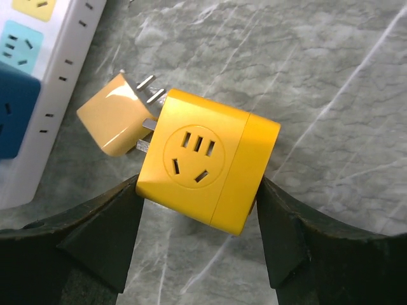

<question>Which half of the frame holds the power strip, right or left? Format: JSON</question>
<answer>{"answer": "left"}</answer>
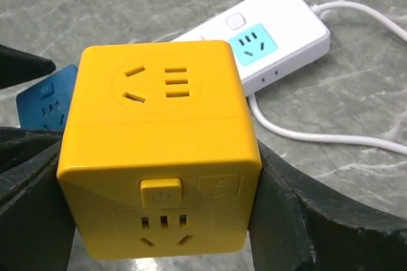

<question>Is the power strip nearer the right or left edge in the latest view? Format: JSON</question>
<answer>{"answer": "right"}</answer>
